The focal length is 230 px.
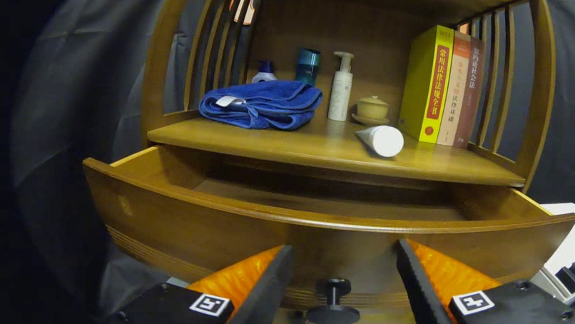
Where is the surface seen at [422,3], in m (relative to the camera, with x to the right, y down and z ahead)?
(0.281, -0.429, 0.353)

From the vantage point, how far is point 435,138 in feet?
1.236

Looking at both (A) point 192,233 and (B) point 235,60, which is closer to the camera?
(A) point 192,233

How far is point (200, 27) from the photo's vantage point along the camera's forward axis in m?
0.340

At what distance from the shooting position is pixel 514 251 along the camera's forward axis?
4.82 inches

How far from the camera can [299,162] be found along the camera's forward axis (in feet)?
0.835

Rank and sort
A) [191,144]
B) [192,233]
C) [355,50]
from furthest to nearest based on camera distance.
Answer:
[355,50] → [191,144] → [192,233]

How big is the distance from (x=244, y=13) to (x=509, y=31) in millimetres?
574

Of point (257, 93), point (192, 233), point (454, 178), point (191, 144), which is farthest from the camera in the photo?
point (257, 93)

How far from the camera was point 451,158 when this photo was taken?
284 mm

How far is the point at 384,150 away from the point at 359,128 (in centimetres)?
21.3

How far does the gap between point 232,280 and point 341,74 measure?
0.516 m

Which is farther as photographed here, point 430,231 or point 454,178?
point 454,178

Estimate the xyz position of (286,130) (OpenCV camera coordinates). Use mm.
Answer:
(-3, -55, 360)

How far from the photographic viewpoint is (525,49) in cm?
53.5

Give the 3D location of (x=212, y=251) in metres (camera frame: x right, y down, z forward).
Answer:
(-0.066, 0.083, 0.175)

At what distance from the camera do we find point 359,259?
14.6cm

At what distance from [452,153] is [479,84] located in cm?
18.5

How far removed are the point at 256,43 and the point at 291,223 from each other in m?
0.574

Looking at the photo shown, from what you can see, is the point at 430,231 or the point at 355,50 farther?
the point at 355,50

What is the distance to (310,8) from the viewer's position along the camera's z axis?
0.487 metres

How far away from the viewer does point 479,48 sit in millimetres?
291

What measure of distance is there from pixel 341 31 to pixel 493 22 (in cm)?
37.2
